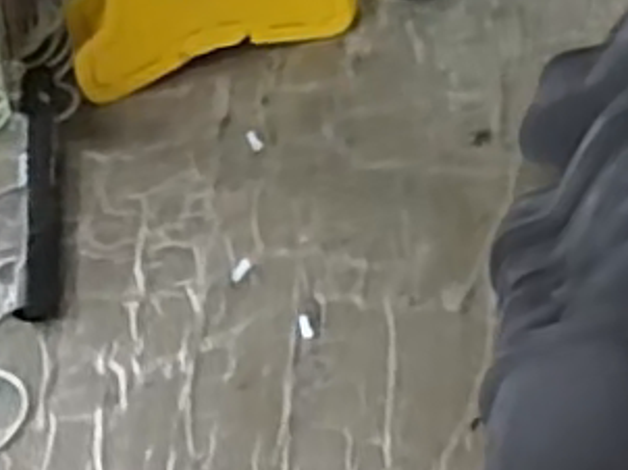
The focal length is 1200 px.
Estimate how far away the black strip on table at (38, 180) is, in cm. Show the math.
Opposite edges: (44, 67), (39, 326)
Actual size: about 12.5 cm
Size in pixels = sqrt((44 - 39)^2 + (326 - 67)^2) = 259 px
Depth = focal length * actual size / size in pixels = 1200 * 12.5 / 259 = 57.9 cm
